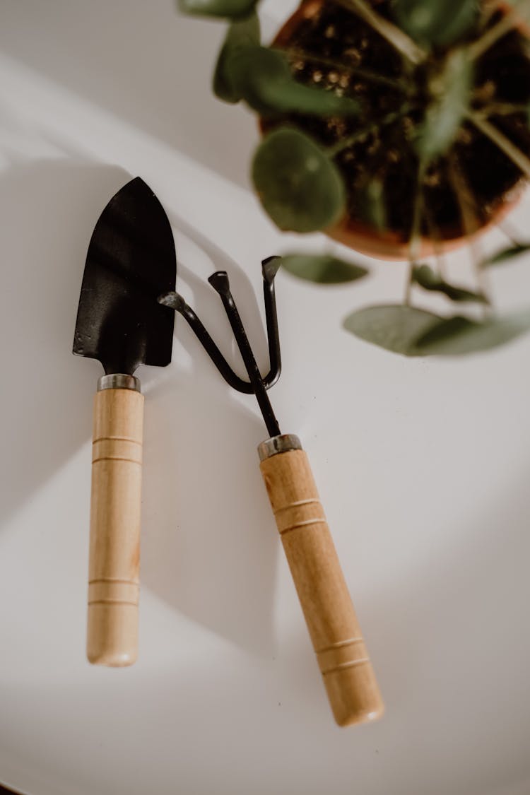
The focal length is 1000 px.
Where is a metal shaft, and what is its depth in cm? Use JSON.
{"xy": [244, 350], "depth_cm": 43.0}
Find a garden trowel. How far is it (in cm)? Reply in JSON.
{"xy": [121, 400], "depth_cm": 40.8}
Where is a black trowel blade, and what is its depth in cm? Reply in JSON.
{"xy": [127, 285], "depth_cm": 42.8}
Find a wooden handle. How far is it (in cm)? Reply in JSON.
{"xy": [115, 527], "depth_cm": 39.8}
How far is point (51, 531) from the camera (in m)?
0.434
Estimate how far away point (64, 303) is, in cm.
43.9
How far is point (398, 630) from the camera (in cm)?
43.3
